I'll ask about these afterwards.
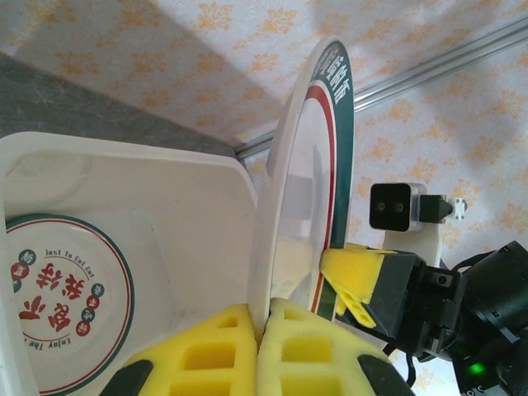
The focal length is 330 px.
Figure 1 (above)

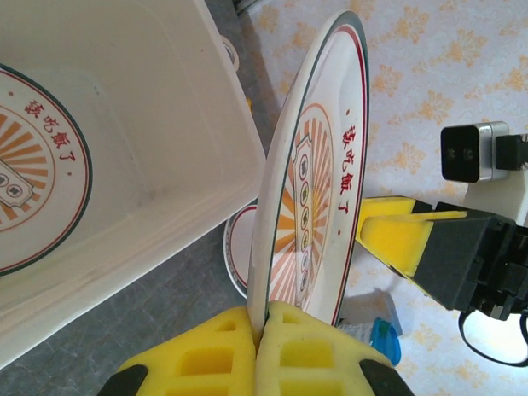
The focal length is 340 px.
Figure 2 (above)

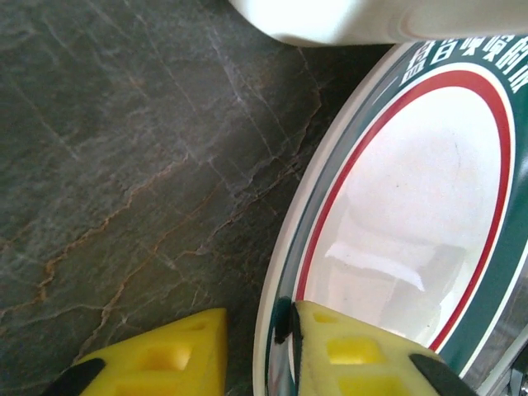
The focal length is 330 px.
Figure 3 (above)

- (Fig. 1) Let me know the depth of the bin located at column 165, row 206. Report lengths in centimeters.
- 49.7 centimetres
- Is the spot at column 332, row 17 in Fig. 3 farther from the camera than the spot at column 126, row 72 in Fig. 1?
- No
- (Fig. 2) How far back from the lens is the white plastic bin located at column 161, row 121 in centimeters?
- 39.0 centimetres
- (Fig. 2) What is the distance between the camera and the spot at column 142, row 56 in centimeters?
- 35.8 centimetres
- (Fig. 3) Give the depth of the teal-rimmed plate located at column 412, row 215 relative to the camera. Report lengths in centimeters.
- 12.3 centimetres
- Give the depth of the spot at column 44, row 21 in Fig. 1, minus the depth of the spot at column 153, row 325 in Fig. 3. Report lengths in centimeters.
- 28.8 centimetres
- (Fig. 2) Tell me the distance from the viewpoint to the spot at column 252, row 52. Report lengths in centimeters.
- 72.8 centimetres
